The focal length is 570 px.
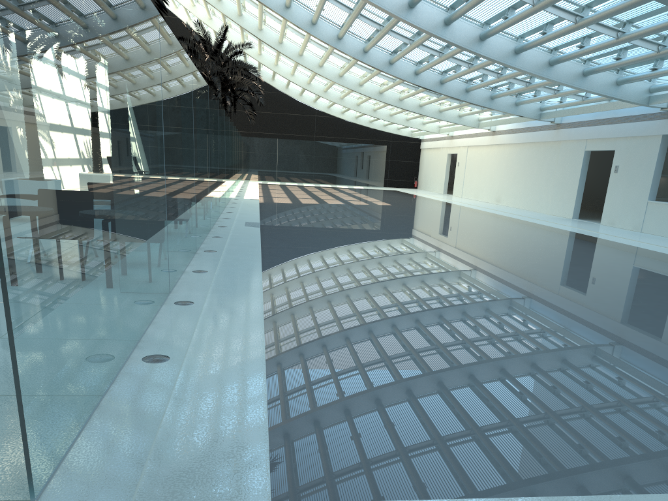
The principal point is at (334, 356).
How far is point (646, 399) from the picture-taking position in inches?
159

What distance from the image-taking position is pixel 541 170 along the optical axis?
22218mm

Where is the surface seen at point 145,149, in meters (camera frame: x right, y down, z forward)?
(-1.55, -1.70, 4.67)

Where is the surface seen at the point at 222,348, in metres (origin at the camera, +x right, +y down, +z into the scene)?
(-0.89, -0.07, 4.56)

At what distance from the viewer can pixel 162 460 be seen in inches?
111

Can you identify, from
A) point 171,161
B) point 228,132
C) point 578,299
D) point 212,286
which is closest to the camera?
point 171,161

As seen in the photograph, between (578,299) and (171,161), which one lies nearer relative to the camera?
(171,161)

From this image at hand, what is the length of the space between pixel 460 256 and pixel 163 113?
6081mm

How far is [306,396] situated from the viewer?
12.3 feet

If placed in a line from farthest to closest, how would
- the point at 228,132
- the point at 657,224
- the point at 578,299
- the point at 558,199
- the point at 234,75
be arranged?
1. the point at 234,75
2. the point at 558,199
3. the point at 228,132
4. the point at 657,224
5. the point at 578,299

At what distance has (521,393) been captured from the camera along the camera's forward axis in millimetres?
4013

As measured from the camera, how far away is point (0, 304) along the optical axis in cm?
533

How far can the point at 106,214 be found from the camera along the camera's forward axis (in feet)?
11.4

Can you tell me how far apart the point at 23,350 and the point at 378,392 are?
88.8 inches

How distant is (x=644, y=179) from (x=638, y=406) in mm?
15040

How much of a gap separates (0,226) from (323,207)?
17.8m

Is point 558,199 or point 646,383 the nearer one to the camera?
point 646,383

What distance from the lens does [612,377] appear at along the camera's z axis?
4.45m

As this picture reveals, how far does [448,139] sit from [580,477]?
108 feet

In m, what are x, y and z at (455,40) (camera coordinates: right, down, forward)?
(2.95, -7.65, 13.79)

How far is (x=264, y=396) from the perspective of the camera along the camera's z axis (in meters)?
3.71

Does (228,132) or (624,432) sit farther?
(228,132)

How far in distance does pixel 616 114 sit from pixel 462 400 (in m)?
17.5
